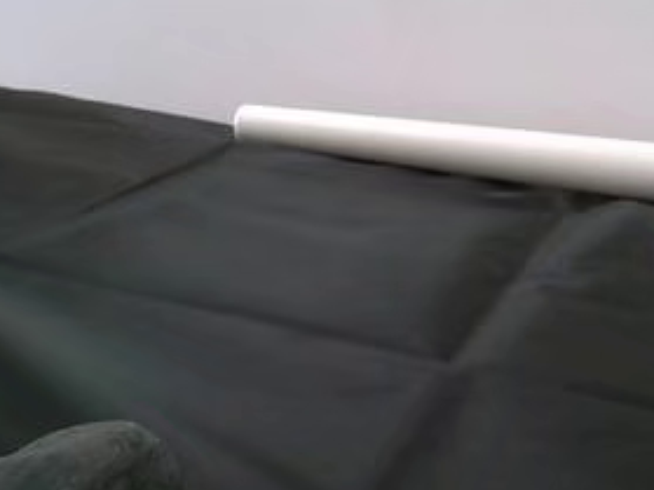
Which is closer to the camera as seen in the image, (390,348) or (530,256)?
(390,348)

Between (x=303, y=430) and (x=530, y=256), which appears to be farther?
(x=530, y=256)

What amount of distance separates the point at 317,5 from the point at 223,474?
0.54 meters

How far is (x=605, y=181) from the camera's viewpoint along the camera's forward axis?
1.627 feet

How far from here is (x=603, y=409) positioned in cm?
27.0

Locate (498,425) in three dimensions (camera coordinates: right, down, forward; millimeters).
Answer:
(46, 49, 253)

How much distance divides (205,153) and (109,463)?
1.619 ft

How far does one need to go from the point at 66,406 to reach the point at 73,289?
0.10 m

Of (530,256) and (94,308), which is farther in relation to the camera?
(530,256)

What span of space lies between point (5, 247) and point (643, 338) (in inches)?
9.34

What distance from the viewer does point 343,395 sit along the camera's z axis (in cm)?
26.2

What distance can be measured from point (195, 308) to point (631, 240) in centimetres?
21.6

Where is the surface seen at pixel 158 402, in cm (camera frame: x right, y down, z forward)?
(-4.3, 4.0, 24.5)

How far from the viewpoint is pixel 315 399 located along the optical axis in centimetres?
25.6

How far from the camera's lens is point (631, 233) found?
0.44m

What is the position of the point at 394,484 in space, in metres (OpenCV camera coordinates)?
(0.016, 0.054, 0.213)

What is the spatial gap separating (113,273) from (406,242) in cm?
14.1

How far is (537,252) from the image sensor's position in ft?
1.42

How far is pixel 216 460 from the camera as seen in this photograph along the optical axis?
0.711ft

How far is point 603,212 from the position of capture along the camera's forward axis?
47.8cm

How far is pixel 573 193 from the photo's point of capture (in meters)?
0.51
